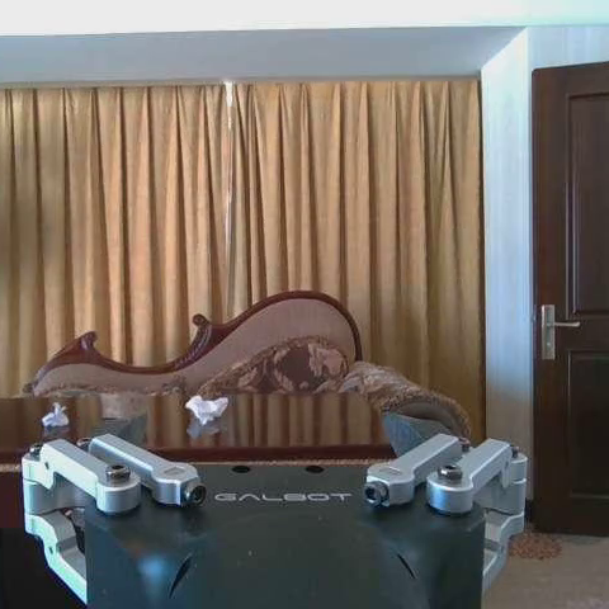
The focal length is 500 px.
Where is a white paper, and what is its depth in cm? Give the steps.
Pixel: (206, 411)
Opposite edges: (188, 409), (222, 411)
Apparent size = sqrt((222 - 188)^2 + (411 - 409)^2) = 34 px
Physical size: about 7.9 cm
Depth = focal length * physical size / apparent size = 500 * 7.9 / 34 = 116.2 cm
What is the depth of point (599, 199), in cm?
210.7
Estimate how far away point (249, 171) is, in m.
3.086
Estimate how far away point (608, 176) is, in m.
2.099
